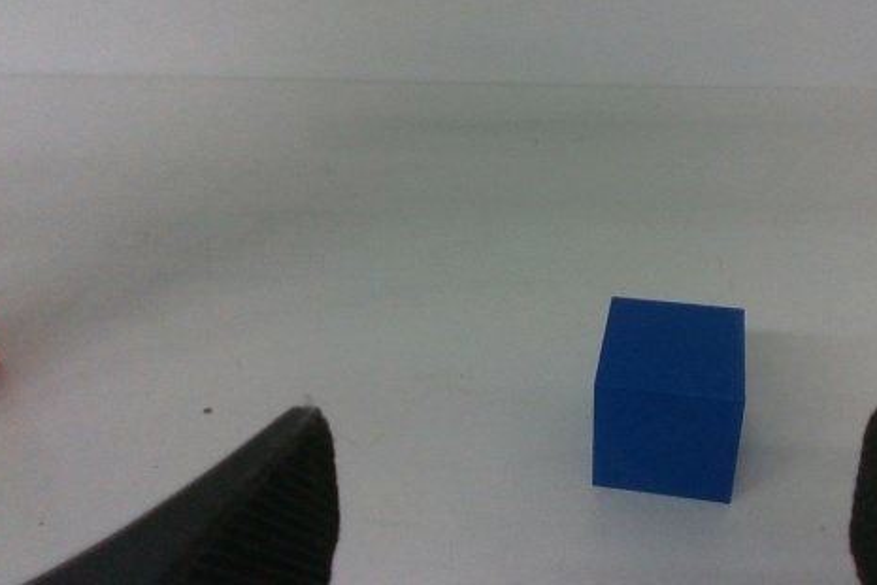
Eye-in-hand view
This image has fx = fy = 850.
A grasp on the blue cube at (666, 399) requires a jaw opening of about 0.05 m.
